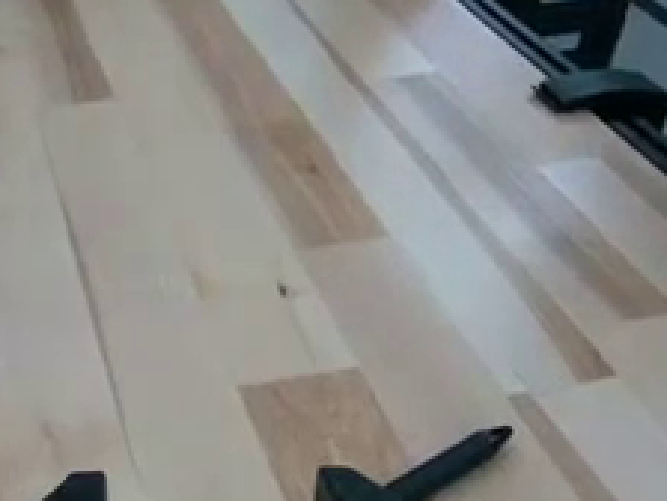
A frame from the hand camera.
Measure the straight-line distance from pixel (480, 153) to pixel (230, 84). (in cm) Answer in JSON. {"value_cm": 13.9}
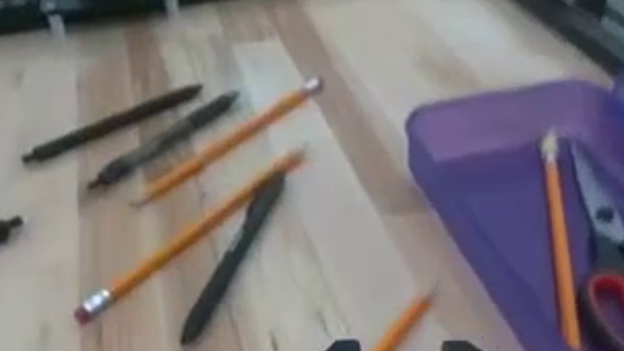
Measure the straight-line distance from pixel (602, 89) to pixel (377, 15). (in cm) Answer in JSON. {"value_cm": 25.5}
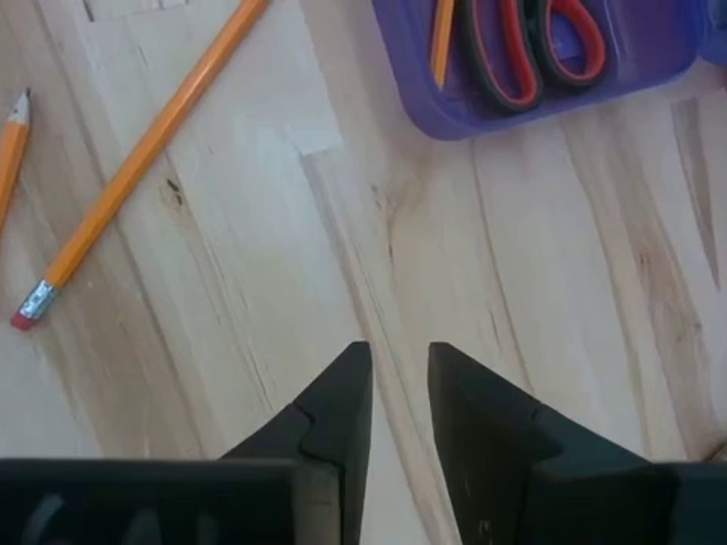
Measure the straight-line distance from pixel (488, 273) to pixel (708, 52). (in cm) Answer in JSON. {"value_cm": 15.0}
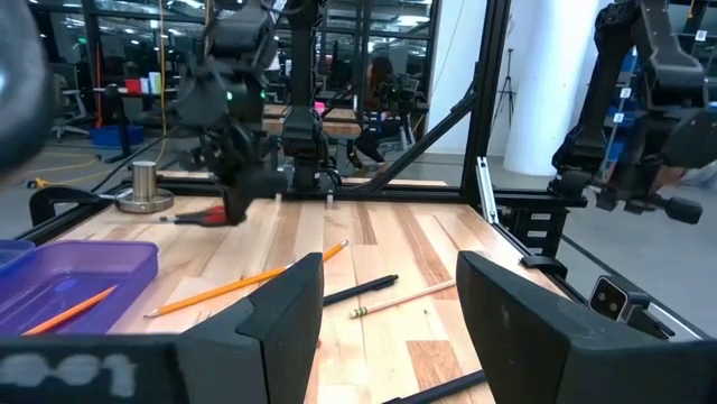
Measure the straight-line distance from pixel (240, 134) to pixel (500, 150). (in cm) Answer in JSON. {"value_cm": 445.5}
